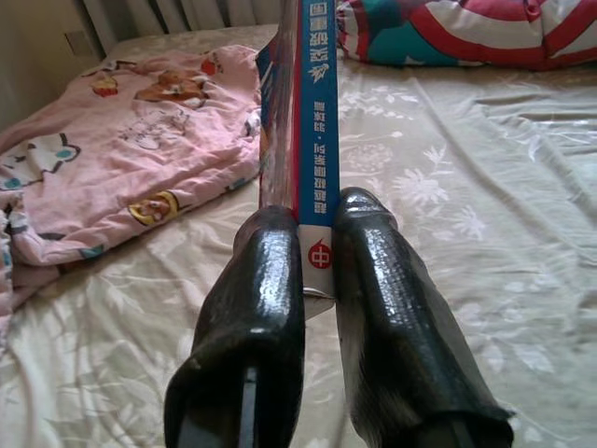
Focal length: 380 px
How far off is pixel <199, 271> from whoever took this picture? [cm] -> 54.9 cm, roughly.
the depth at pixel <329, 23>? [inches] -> Roughly 4.2 in from the viewpoint.
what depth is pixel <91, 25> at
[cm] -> Around 132.8 cm.
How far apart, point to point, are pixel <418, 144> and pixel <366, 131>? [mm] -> Just about 112 mm.
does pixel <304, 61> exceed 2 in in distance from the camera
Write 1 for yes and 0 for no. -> 1
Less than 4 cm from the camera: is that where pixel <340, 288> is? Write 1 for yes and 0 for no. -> 0
